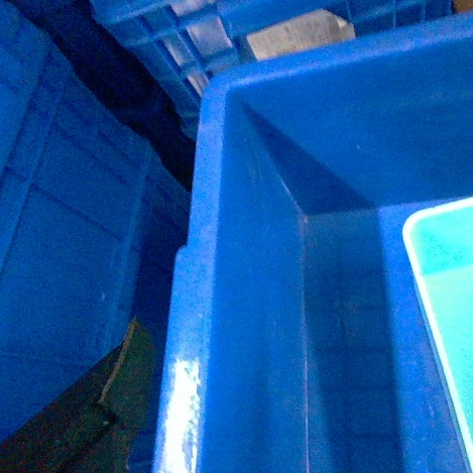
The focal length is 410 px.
What's the camera depth reading for the blue crate at pixel [187, 40] (centimetres)?
approx. 36.8 cm
How much higher or lower than the tool line is the blue crate at pixel [187, 40], as seen by the wrist camera (centimetres)?
4.7 cm up
Which direction and how far sideways to align the fingertips with the blue crate at pixel [187, 40] (centimetres)?
10.0 cm left
